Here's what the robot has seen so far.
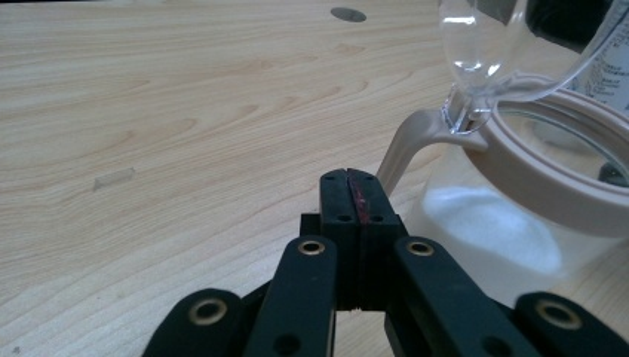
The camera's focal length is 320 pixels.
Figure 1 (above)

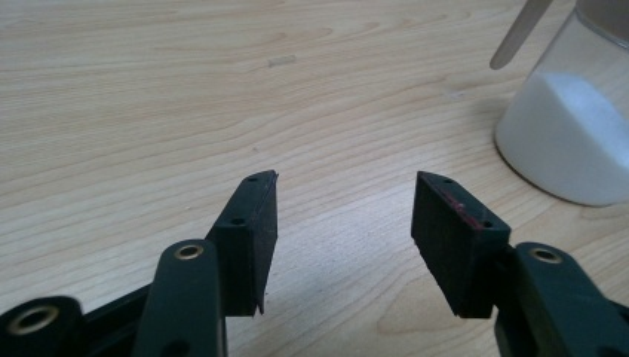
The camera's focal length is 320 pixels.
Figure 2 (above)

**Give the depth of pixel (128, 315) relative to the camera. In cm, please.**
roughly 6.4 centimeters

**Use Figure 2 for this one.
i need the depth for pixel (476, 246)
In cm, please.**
roughly 7.3 centimeters

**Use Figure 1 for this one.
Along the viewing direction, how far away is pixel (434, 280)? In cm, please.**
roughly 6.5 centimeters

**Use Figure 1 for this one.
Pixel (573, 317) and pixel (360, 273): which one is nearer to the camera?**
pixel (573, 317)

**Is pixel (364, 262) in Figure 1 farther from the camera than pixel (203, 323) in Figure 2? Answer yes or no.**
yes

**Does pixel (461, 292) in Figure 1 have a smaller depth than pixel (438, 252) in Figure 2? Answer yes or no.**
yes

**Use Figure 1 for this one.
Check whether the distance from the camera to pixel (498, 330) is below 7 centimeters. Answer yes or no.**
yes

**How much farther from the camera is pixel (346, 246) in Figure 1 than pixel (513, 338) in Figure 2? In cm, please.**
2.0 centimeters

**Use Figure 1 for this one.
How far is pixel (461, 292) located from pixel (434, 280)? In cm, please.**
roughly 0.5 centimeters

